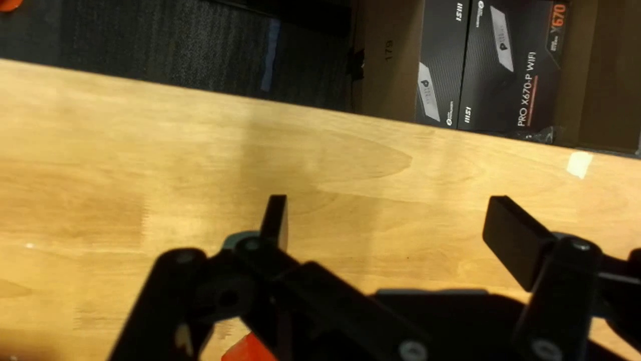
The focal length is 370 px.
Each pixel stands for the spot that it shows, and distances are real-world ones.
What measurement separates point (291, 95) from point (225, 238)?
2.576 ft

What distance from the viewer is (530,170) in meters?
0.373

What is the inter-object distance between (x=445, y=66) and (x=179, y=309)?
1007mm

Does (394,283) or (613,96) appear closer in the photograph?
(394,283)

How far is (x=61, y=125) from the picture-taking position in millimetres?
305

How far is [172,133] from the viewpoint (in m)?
0.320

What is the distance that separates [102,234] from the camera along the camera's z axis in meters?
0.311

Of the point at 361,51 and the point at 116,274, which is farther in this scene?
the point at 361,51

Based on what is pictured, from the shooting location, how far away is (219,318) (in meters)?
0.116

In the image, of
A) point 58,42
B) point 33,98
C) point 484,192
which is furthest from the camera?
point 58,42

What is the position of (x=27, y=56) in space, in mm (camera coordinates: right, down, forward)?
(-750, -319, 938)

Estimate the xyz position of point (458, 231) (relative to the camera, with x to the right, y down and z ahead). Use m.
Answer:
(0.140, 0.051, 0.373)

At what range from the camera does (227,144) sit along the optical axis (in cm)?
32.8

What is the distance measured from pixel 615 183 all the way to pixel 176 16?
1.009 metres

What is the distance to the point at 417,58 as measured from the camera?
68.2cm

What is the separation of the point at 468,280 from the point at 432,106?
0.685 meters

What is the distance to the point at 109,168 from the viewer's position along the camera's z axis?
0.313m

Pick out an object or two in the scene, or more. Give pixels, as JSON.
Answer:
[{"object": "red block", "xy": [249, 349]}]
